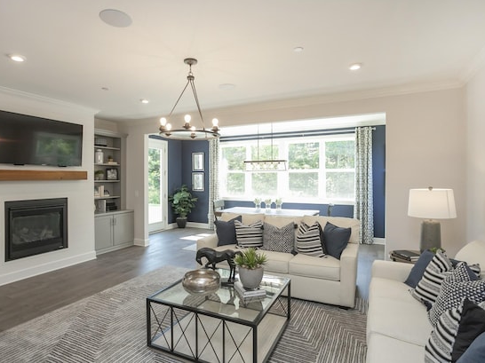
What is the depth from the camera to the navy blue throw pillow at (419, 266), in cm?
252.9
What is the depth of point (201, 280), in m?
2.57
